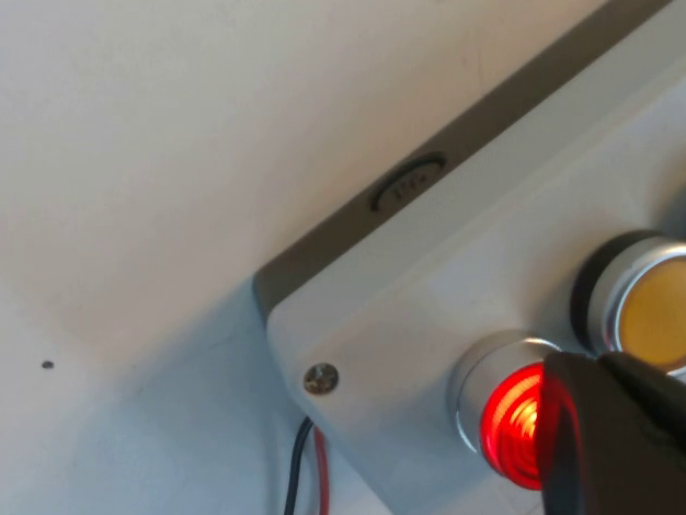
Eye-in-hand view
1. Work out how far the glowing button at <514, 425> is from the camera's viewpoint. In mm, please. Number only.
125
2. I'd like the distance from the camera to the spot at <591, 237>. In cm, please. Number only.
13.4
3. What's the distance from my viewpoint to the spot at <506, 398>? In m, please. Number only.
0.125
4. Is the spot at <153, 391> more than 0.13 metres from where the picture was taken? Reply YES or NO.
YES.
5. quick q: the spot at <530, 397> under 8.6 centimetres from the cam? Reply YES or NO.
NO.
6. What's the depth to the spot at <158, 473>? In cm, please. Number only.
19.4
